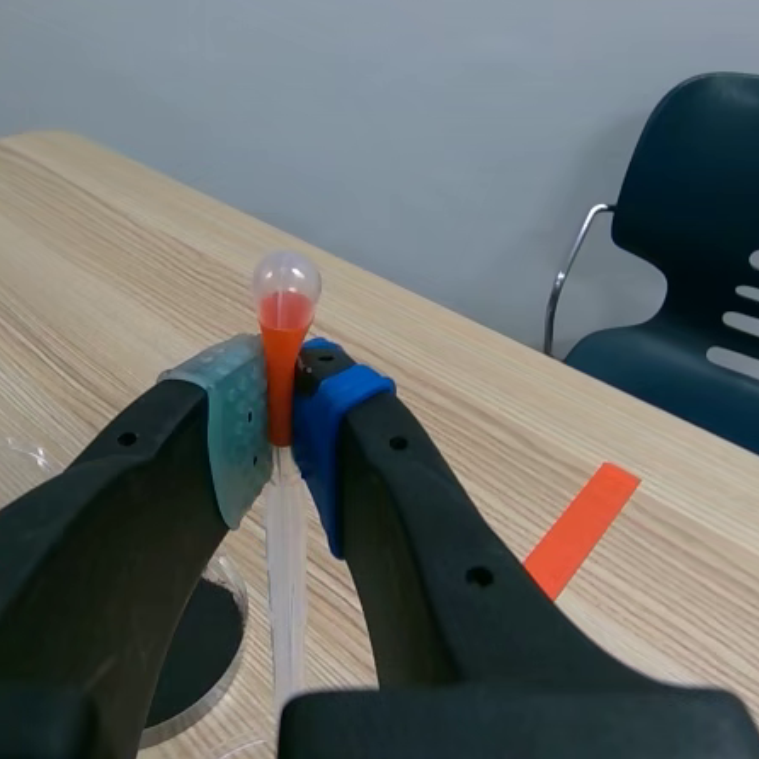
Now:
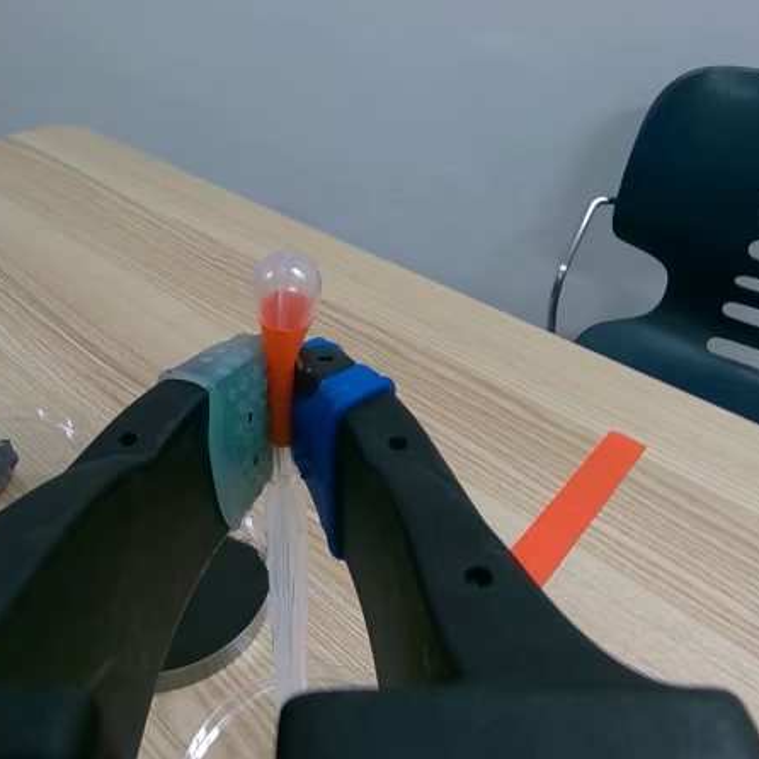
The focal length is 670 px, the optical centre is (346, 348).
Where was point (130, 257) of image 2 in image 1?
[113, 271]
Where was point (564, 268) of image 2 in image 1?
[562, 276]
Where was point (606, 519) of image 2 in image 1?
[598, 560]
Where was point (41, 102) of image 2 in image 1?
[32, 103]
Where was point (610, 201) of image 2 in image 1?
[609, 209]
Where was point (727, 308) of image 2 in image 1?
[727, 318]
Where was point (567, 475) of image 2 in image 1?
[558, 511]
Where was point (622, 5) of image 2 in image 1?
[622, 9]
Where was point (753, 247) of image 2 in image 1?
[754, 257]
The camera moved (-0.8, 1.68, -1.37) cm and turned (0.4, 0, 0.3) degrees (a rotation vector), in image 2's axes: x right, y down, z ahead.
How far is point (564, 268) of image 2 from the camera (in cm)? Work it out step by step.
In image 1: (562, 276)
Lens distortion: small
Corrected for the turn = (562, 276) rotated by (-0.4, 0, -0.3) degrees = (561, 280)
Disparity in y = 280 − 268 = 12 px
Pixels from centre = 280 − 348 = -68 px
Depth = (focal length × move down − pixels from centre × move ahead) ÷ disparity = (670 × 1.68 − (-68) × (-1.37)) ÷ 12 = (1125.6 − 93.16) ÷ 12 = 1032.44 ÷ 12 = 86.0 cm
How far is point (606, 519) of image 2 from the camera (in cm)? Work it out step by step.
In image 1: (598, 560)
Lens distortion: small
Corrected for the turn = (598, 560) rotated by (-0.4, 0, -0.3) degrees = (600, 564)
Disparity in y = 564 − 519 = 45 px
Pixels from centre = 564 − 348 = 216 px
Depth = (focal length × move down − pixels from centre × move ahead) ÷ disparity = (670 × 1.68 − 216 × (-1.37)) ÷ 45 = (1125.6 − (-295.92)) ÷ 45 = 1421.52 ÷ 45 = 31.6 cm
